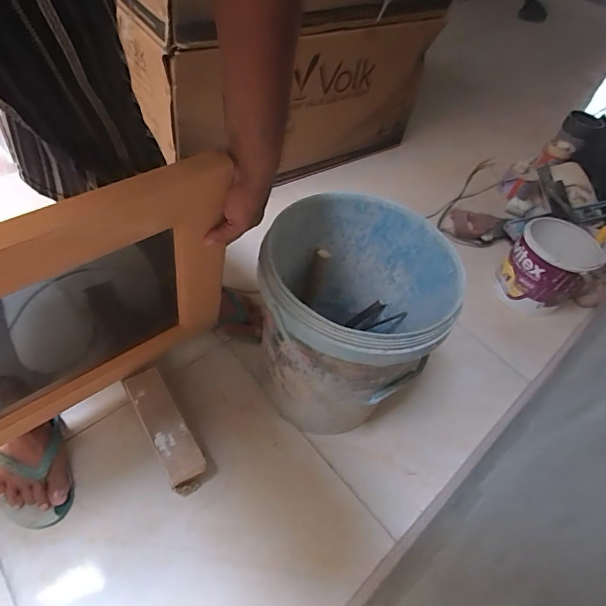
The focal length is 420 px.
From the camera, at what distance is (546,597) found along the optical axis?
9.56 inches

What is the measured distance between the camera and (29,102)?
0.484m

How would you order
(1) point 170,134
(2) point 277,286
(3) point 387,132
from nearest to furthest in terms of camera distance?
(2) point 277,286 → (1) point 170,134 → (3) point 387,132

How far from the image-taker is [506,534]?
36.5 cm

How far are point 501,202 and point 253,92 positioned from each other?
128.5 cm

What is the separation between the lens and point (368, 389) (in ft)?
2.262

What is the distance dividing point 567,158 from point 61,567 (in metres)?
1.847

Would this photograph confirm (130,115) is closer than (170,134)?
Yes

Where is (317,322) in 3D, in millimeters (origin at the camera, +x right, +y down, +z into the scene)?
(18, 25, 560)

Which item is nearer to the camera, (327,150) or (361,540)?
(361,540)

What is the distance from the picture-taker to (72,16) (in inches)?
17.97

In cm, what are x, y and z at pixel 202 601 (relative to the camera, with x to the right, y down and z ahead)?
(-15.5, 45.0, 66.1)

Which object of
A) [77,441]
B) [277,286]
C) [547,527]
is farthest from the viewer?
[77,441]

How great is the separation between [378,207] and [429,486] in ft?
1.708

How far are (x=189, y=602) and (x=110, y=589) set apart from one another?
12.0 cm

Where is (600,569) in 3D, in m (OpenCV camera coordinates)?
(0.148, 0.133, 0.229)

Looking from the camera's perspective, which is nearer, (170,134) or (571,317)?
(170,134)

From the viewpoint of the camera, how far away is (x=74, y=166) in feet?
2.037

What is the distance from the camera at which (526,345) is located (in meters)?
1.064

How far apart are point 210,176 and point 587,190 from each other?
1.346 m

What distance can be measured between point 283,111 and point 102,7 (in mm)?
260

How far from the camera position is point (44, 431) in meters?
0.708

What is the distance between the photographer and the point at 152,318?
848 mm
